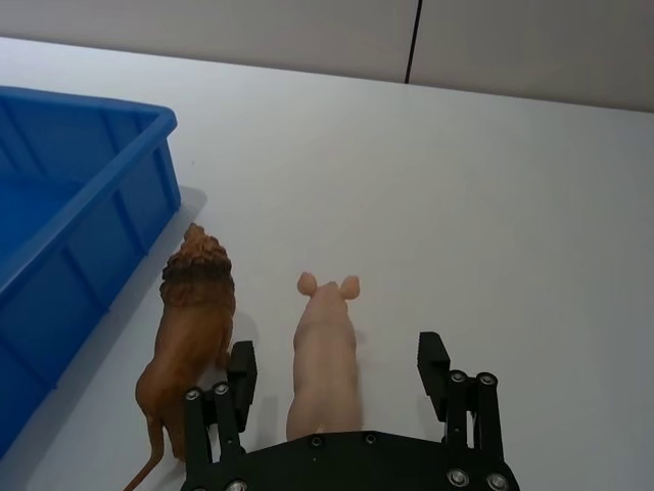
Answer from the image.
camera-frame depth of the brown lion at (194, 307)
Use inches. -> Depth: 6.9 in.
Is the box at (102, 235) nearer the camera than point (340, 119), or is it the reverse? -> Going with the box at (102, 235).
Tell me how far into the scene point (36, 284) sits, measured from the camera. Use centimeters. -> That's 17.6 cm.
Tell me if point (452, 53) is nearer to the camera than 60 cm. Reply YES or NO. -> YES
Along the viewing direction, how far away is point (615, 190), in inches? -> 13.5 in or so.
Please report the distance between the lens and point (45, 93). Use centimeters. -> The camera is 27.7 cm from point (45, 93).
